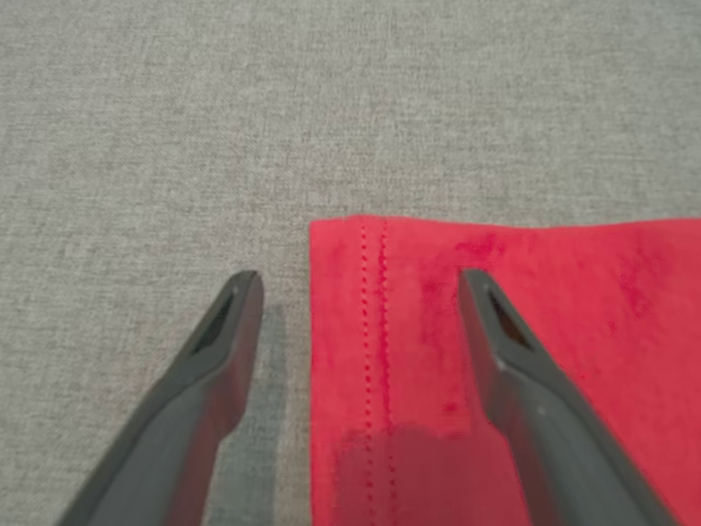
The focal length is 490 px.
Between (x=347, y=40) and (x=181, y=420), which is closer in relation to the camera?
(x=181, y=420)

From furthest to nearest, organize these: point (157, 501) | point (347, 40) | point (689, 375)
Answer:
point (347, 40)
point (689, 375)
point (157, 501)

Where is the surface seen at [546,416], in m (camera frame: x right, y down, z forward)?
(0.028, 0.022, 0.070)

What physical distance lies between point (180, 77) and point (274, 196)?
2.25 inches

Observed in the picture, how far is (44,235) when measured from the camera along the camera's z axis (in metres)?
0.137

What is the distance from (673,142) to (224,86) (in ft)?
0.435

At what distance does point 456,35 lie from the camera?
0.153m

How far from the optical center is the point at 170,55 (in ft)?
0.527

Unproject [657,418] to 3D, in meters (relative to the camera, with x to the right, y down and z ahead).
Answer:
(0.066, 0.034, 0.103)

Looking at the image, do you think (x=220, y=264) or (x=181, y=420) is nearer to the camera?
(x=181, y=420)

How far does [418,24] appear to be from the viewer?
15.7 centimetres

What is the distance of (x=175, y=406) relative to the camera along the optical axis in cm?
7.3

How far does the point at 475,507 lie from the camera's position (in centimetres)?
10.2

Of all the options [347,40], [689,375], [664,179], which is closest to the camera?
[689,375]

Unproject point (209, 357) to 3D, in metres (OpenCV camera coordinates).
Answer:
(-0.023, 0.015, 0.081)

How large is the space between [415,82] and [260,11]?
62 millimetres

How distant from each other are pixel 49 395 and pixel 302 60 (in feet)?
0.382

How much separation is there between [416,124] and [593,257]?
0.060 metres

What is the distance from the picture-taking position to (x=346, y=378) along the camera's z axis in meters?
0.113

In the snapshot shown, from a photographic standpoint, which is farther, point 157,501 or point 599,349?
point 599,349

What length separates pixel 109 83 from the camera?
0.158 metres

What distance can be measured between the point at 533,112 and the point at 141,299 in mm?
118

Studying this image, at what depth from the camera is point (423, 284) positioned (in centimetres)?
11.9
